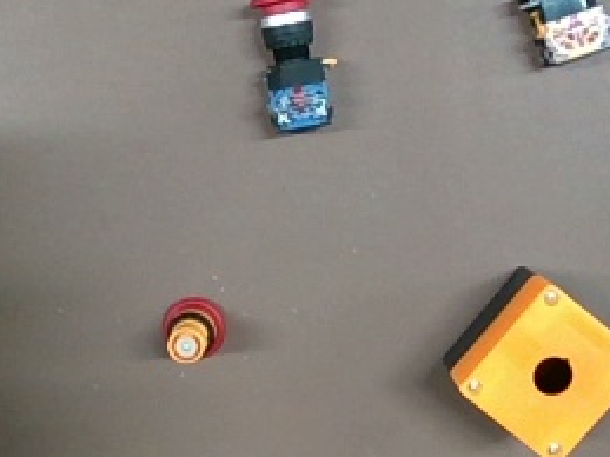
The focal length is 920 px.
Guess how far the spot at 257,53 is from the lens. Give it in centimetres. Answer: About 53.9cm.
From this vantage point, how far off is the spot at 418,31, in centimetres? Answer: About 53.8cm.
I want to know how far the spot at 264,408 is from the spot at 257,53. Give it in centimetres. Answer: About 21.7cm.
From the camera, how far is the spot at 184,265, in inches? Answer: About 21.8in.
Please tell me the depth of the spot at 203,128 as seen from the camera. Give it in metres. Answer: About 0.544m.
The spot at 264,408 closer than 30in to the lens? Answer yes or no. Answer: Yes.
